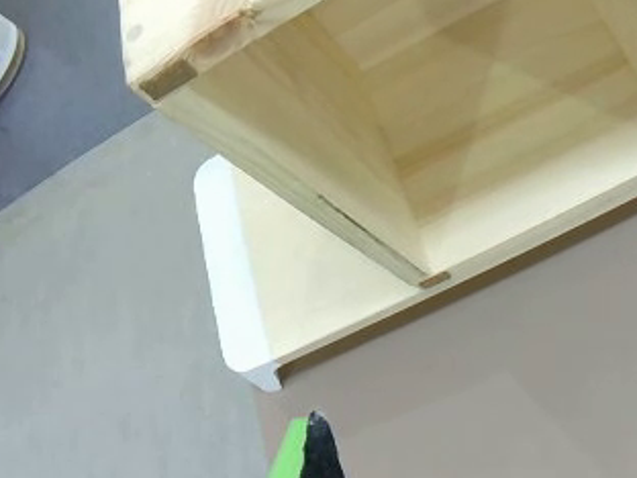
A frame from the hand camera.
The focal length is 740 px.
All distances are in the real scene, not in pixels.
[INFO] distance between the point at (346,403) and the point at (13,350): 1629 millimeters.
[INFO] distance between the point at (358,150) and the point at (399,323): 163 millimeters.
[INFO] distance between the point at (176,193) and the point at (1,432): 826 millimeters.
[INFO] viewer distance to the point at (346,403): 556 millimeters.
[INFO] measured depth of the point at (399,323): 555 millimeters.
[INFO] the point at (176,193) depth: 1776 millimeters.
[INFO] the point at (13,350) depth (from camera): 1921 millimeters.
